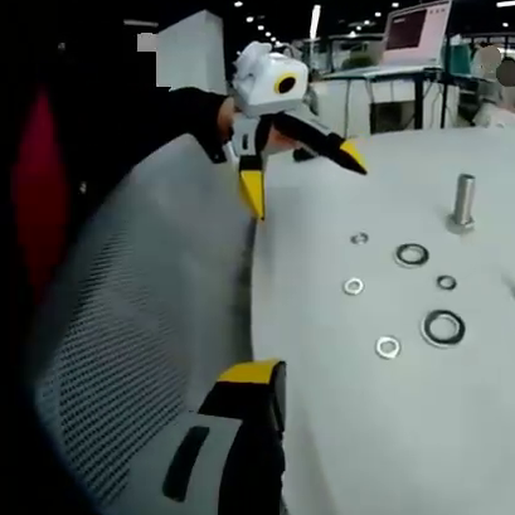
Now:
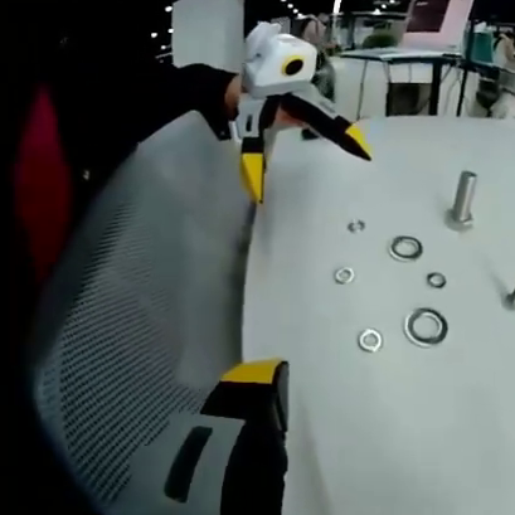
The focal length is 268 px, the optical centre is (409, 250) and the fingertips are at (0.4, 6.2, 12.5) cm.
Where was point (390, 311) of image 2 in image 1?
[405, 316]
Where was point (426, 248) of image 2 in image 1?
[431, 253]
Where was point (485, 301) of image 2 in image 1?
[497, 298]
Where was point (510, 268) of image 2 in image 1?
out of view
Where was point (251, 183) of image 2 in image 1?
[251, 199]
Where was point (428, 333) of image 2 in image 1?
[446, 333]
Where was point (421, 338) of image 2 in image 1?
[439, 339]
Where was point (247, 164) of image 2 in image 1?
[246, 181]
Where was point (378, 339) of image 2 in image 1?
[396, 345]
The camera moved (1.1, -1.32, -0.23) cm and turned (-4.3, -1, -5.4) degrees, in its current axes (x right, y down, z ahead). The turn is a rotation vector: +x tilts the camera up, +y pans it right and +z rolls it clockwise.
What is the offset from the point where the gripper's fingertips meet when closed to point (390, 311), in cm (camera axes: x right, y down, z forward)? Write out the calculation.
In image 1: (405, 316)
Lens distortion: small
Without the rotation = (405, 316) rotated by (4.3, 1, 5.4) degrees = (405, 295)
Shift in y = 295 - 311 = -16 px
Pixels from centre = 295 - 250 = 45 px
Depth = (focal length * move down - pixels from centre * move ahead) / shift = (268 * (-1.32) - 45 * (-0.23)) / (-16) = (-353.76 - (-10.35)) / (-16) = -343.41 / (-16) = 21.5 cm
Right of the camera = (x - centre x) * depth / focal length = (390 - 409) * 21.5 / 268 = -1.5 cm
Down from the camera = (y - centre y) * depth / focal length = (311 - 250) * 21.5 / 268 = 4.9 cm
From the fingertips = (right, down, depth) - fingertips = (-1.5, 4.9, 21.5) - (0.4, 6.2, 12.5) = (-1.9, -1.3, 9.0) cm
Between the fingers? no
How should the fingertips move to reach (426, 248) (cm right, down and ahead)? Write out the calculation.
In image 1: (431, 253)
Lens distortion: small
Without the rotation = (431, 253) rotated by (4.3, 1, 5.4) degrees = (436, 235)
Shift in y = 235 - 248 = -13 px
Pixels from centre = 235 - 250 = -15 px
Depth = (focal length * move down - pixels from centre * move ahead) / shift = (268 * (-1.32) - (-15) * (-0.23)) / (-13) = (-353.76 - 3.45) / (-13) = -357.21 / (-13) = 27.5 cm
Right of the camera = (x - centre x) * depth / focal length = (426 - 409) * 27.5 / 268 = 1.7 cm
Down from the camera = (y - centre y) * depth / focal length = (248 - 250) * 27.5 / 268 = -0.2 cm
From the fingertips = (right, down, depth) - fingertips = (1.7, -0.2, 27.5) - (0.4, 6.2, 12.5) = (1.3, -6.4, 15.0) cm
Between the fingers? no
